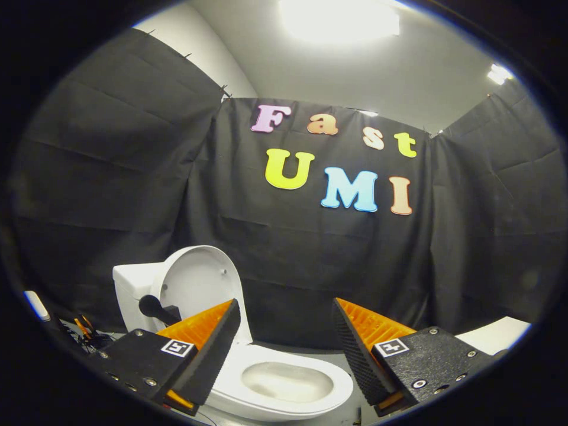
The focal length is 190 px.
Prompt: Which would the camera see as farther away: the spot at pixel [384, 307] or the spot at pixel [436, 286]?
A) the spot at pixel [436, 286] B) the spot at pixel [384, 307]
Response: B)

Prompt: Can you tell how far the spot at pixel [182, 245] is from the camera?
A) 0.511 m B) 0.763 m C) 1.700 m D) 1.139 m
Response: D)

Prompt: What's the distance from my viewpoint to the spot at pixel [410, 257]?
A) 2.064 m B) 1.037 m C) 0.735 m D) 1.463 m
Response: B)

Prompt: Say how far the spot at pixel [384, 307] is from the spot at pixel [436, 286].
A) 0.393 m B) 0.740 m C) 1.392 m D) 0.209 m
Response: A)

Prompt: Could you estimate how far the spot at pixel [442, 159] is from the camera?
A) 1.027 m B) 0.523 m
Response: A)

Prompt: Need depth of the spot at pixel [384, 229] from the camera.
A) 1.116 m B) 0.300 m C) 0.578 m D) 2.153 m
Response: A)

